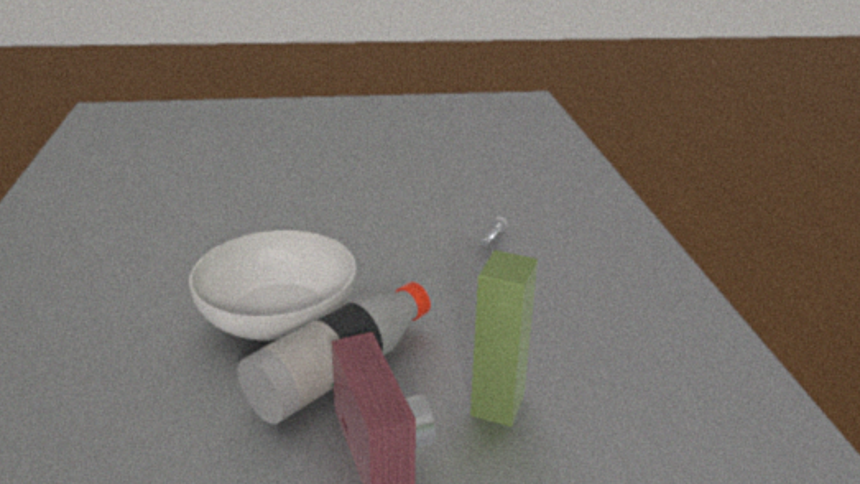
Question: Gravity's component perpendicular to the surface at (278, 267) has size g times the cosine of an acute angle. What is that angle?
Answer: approx. 43°

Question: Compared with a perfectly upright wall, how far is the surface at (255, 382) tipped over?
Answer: approx. 0°

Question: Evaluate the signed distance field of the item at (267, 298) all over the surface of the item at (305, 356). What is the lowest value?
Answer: approx. 0.6 cm

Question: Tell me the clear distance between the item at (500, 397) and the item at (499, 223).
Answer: approx. 20.1 cm

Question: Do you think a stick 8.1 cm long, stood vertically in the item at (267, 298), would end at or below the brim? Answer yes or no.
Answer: no

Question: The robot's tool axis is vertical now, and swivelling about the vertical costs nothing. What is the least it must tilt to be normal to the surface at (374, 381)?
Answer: approx. 0°

